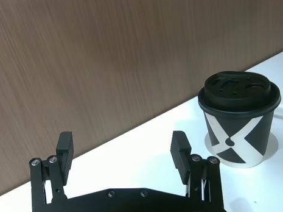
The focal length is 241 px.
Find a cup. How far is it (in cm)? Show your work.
Pixel: (239, 119)
Endpoints: (200, 107), (270, 127)
Span in the image = √((270 - 200)² + (127 - 107)²) = 73 px
Actual span ≈ 8.3 cm
Depth = focal length · actual span / span in the image = 241 · 8.3 / 73 = 27.4 cm
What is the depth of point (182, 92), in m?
0.48
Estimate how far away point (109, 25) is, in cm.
37.5
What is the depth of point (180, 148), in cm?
16.1
